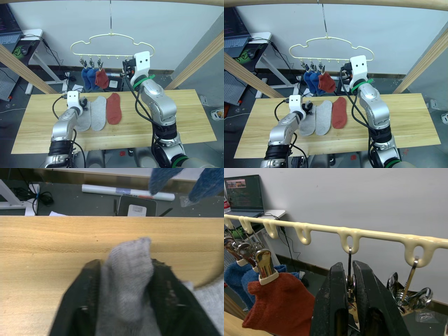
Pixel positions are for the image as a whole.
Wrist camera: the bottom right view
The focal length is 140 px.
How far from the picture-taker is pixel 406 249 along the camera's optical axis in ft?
0.317

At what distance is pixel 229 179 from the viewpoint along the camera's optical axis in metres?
1.013

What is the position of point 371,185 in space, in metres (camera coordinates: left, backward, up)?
(-0.179, -0.684, 0.329)

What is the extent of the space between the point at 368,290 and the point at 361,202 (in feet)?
2.487

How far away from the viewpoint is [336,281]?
0.073 m

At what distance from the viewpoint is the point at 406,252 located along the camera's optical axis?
3.86 inches

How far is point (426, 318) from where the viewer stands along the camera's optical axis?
917 millimetres

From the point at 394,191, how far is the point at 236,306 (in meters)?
0.804

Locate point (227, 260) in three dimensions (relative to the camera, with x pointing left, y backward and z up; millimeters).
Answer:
(936, -1155, -84)

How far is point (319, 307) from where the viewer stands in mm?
62

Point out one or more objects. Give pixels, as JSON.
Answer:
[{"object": "metal clip", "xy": [349, 273]}]

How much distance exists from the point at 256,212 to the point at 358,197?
71.4 centimetres

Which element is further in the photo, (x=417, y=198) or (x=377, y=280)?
(x=417, y=198)

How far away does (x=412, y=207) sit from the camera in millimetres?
663

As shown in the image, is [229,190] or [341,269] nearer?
[341,269]

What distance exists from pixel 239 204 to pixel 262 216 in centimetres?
26.8

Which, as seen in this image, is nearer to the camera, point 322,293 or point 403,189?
point 322,293

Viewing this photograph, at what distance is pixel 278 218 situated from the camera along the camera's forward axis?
908mm
